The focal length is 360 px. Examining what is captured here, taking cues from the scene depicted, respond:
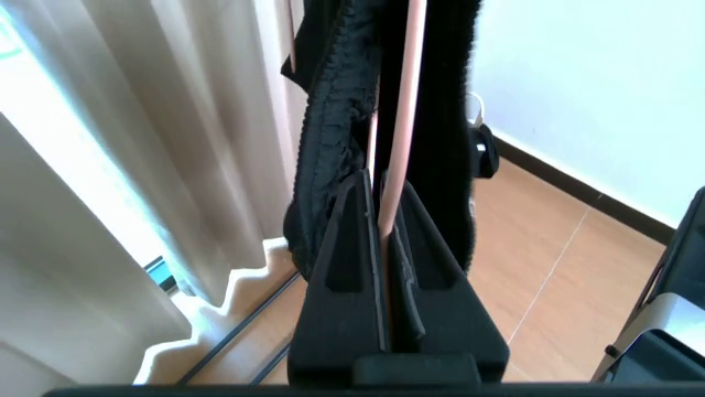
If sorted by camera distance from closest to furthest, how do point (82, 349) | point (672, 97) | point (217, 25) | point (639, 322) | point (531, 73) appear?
point (639, 322), point (217, 25), point (82, 349), point (672, 97), point (531, 73)

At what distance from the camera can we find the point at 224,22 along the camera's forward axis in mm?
722

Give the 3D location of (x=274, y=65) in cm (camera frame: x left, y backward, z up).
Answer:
(17.3, -82.3, 30.9)

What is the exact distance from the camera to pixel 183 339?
3.783 ft

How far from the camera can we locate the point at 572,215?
148.5 cm

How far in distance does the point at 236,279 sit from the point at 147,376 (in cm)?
38.6

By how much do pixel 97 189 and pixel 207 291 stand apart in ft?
1.64

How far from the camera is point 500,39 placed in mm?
1426

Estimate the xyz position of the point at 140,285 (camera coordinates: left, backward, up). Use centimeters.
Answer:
(55.1, -93.7, -22.4)

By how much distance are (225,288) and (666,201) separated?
5.286 feet

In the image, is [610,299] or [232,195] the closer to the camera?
[232,195]

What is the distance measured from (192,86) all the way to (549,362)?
4.166ft

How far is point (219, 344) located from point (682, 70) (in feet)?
5.46

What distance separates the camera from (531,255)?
4.471ft

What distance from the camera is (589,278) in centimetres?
130.5

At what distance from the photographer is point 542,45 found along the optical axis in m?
1.32

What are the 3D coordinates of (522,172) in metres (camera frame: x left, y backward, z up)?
(-0.791, -1.639, 0.125)

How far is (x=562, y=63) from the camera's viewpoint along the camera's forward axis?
1308mm

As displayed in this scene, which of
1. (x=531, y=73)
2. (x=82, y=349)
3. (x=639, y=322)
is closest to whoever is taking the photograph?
(x=639, y=322)

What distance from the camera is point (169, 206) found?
85.5cm

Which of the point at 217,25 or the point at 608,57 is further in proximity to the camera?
the point at 608,57

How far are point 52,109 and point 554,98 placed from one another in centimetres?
154.7

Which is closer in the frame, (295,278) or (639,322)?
(639,322)
